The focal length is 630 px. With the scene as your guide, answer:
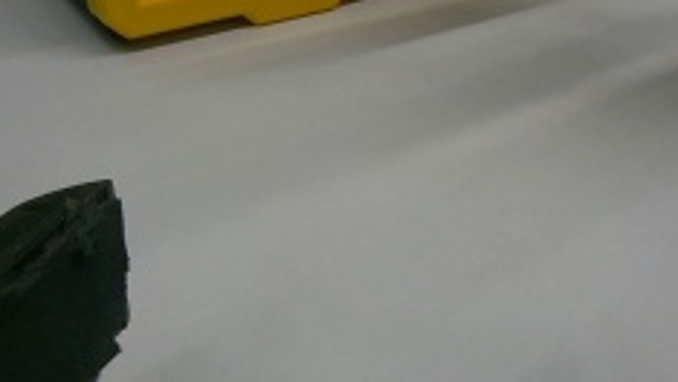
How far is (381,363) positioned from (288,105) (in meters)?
0.132

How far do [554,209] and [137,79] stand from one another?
0.599 ft

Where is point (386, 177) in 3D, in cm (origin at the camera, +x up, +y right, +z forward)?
(0.5, 1.8, 23.9)

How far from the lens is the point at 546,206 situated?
9.19 inches

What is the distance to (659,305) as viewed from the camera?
0.656 feet

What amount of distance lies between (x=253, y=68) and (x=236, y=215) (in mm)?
101

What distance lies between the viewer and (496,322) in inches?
7.45

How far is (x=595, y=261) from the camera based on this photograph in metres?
0.213

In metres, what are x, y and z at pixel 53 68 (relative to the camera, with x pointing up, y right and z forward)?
(0.053, -0.123, 0.278)

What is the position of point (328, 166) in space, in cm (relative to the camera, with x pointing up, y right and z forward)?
(0.9, -0.4, 24.1)

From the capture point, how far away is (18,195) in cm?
21.5

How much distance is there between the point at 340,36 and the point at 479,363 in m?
0.200

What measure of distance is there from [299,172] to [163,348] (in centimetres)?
8.8

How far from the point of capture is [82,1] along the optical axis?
0.318m

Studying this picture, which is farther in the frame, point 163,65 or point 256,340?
point 163,65

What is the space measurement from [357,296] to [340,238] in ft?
0.084

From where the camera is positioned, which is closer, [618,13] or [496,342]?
[496,342]

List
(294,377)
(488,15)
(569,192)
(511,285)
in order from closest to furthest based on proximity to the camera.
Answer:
(294,377) → (511,285) → (569,192) → (488,15)

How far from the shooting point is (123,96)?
0.872ft

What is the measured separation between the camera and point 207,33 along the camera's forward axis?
314mm

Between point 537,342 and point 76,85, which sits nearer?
point 537,342

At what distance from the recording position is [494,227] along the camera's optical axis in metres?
0.223

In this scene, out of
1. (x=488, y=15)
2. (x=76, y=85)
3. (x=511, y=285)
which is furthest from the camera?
(x=488, y=15)
